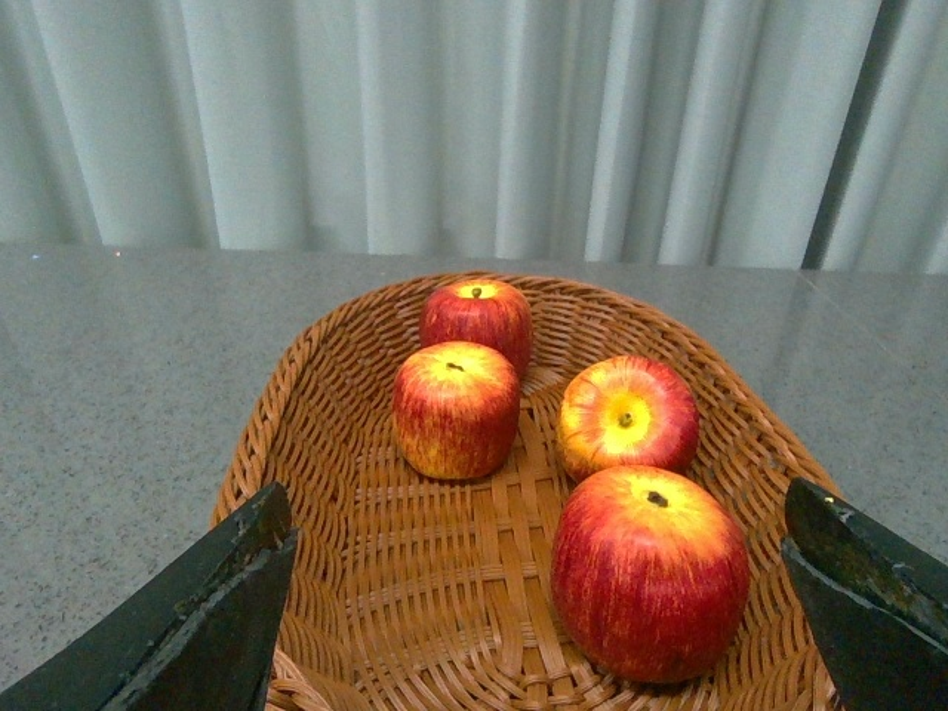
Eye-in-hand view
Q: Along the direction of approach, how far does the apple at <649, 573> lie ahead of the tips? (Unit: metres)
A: 0.052 metres along the approach axis.
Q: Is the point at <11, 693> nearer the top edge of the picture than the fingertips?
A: No.
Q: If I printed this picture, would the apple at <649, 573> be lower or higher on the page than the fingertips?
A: The apple at <649, 573> is lower in the picture.
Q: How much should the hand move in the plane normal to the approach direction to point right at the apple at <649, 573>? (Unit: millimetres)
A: It's 47 millimetres right and 82 millimetres down in the gripper's frame.
